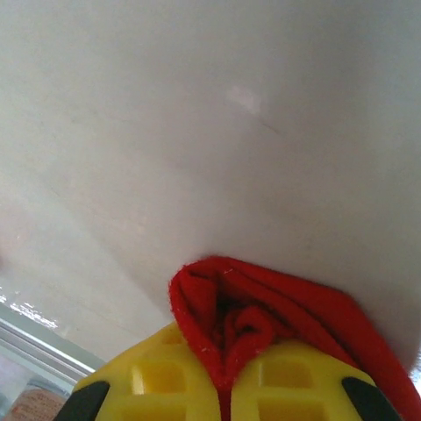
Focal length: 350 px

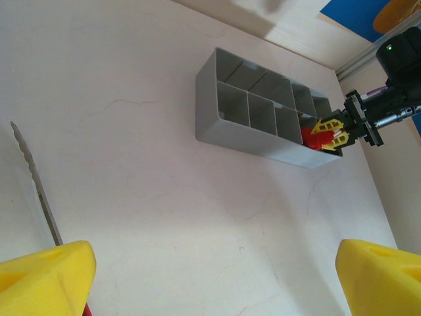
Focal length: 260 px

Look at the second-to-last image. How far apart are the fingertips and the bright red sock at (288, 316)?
0.023m

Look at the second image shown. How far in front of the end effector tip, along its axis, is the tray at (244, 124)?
0.353m

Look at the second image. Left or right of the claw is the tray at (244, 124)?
right

